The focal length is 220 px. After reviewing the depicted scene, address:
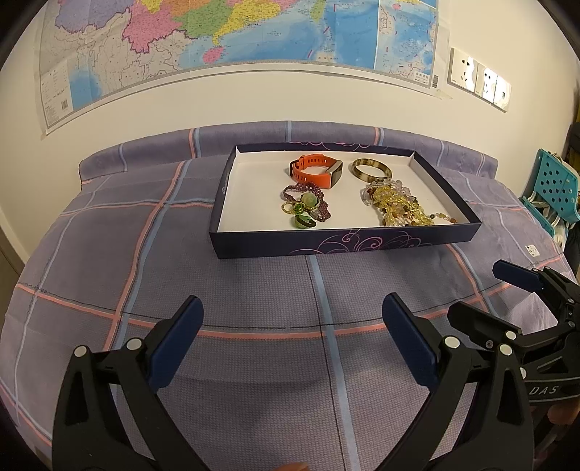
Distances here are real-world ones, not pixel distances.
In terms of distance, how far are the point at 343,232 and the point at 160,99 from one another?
1.274 feet

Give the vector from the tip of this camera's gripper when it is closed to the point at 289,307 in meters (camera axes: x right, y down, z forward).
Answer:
(-0.001, 0.020, 0.029)

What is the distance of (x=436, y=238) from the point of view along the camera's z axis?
201mm

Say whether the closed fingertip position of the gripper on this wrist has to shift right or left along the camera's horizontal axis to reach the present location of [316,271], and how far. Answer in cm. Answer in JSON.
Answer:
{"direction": "right", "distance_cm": 2.1}

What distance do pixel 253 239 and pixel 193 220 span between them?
0.091 metres

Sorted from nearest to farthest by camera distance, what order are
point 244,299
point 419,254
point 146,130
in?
point 244,299 → point 419,254 → point 146,130

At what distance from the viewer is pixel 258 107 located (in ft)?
1.112

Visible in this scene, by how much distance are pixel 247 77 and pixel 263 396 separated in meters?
0.411

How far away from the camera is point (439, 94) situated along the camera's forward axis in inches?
12.56

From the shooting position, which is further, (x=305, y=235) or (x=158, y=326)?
(x=305, y=235)

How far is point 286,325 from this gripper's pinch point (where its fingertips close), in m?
0.036

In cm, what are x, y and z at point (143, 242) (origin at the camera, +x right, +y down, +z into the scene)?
(-15.4, 0.9, 19.5)

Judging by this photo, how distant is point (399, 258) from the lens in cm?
19.5

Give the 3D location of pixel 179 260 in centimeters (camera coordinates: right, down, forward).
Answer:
(-10.2, 2.5, 18.5)

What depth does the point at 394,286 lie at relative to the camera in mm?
173

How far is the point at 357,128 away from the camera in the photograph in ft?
1.184

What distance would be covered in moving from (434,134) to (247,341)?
1.674 ft

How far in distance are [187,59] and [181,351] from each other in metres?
0.409

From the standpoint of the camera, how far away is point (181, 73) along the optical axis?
273 mm

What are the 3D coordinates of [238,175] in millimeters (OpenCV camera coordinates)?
(-72, -79, 287)

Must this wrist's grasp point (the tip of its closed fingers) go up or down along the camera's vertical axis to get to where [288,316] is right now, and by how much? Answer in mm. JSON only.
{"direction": "down", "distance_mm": 25}

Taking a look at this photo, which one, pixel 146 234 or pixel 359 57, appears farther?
pixel 359 57

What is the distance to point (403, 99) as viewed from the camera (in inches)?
13.15

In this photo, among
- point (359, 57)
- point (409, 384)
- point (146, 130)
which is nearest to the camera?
point (409, 384)

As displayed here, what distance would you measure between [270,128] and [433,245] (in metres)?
0.306

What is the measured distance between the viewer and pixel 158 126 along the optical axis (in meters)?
0.331

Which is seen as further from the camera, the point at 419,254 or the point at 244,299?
the point at 419,254
